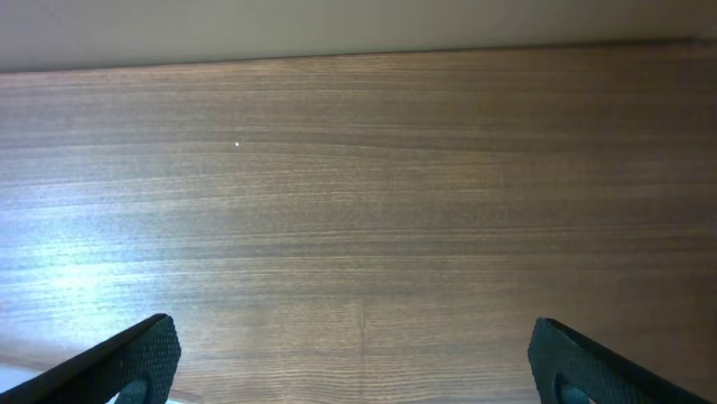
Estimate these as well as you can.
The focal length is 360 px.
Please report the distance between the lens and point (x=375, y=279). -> 38.5 centimeters
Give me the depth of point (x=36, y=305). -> 36.5 centimeters
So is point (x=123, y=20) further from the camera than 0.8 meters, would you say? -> nope
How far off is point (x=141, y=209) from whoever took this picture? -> 39.3 centimeters
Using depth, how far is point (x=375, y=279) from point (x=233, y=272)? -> 15.0 centimeters
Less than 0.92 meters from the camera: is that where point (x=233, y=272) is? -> yep
